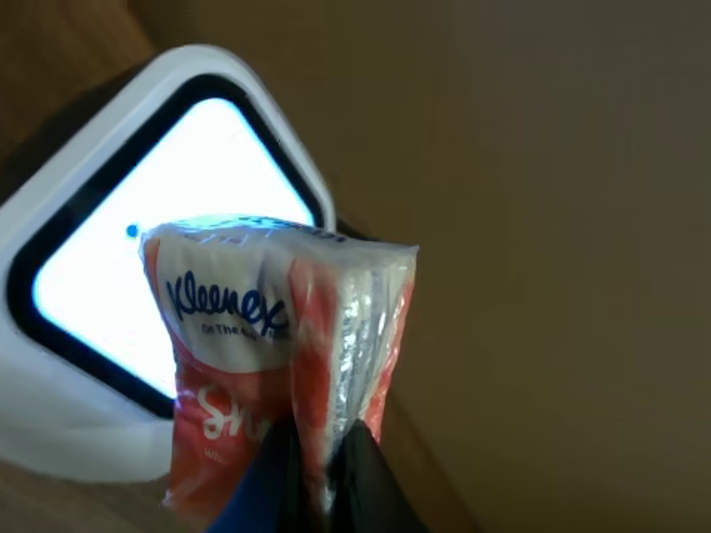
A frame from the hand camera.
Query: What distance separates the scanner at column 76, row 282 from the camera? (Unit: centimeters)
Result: 10.9
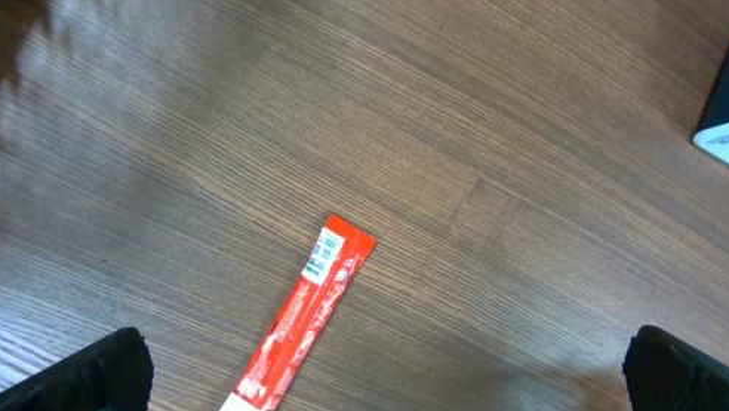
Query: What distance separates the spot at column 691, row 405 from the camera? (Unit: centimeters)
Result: 7.5
